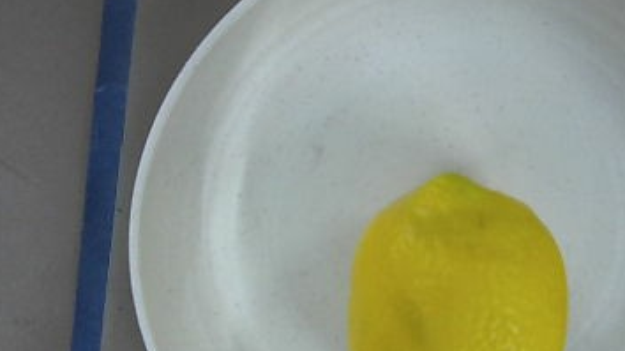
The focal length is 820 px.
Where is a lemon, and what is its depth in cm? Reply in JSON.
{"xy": [458, 277], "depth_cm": 21.0}
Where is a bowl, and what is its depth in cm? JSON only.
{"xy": [505, 50], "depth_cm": 25.5}
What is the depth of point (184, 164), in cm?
24.8
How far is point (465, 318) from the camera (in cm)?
20.9
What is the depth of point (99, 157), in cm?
26.2
